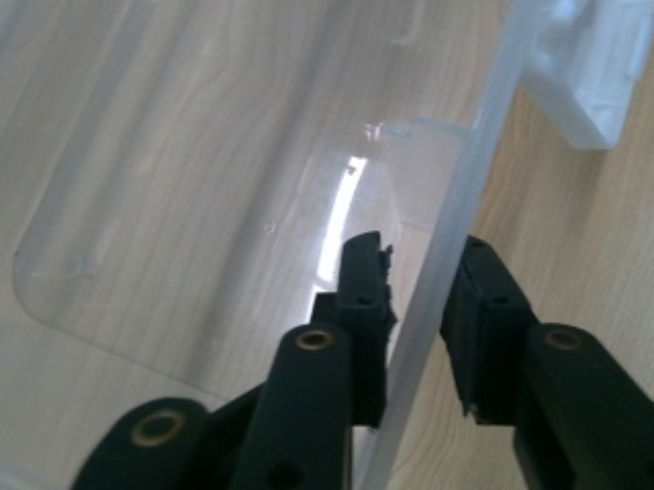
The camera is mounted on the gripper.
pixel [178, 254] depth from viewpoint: 19.7 centimetres
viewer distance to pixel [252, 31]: 20.7 centimetres
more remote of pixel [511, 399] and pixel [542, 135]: pixel [542, 135]
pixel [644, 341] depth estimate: 15.0 centimetres
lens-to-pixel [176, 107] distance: 20.9 centimetres
